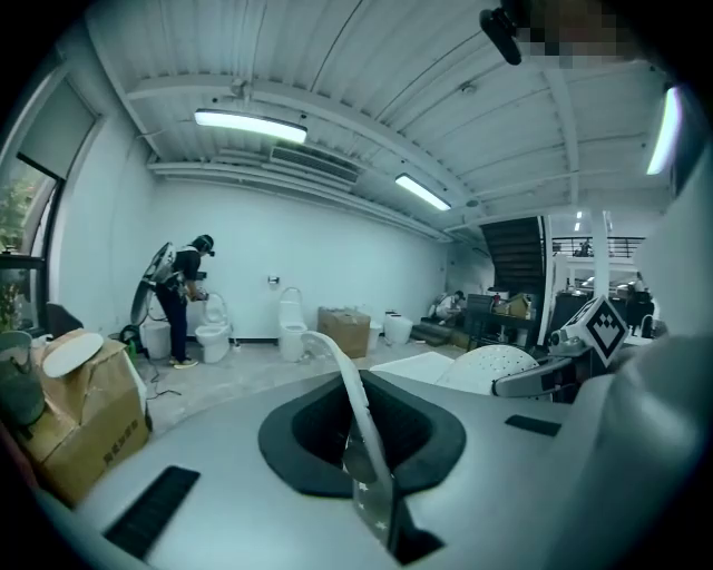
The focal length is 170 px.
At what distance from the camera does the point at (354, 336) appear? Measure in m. 2.443 meters.
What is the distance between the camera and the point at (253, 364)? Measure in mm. 1859 millimeters.
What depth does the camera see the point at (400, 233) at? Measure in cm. 390.3 centimeters.
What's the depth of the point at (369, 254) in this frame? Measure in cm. 349.2 centimeters.
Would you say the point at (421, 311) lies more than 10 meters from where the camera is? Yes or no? No.
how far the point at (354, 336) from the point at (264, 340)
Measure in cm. 153.0 centimeters.
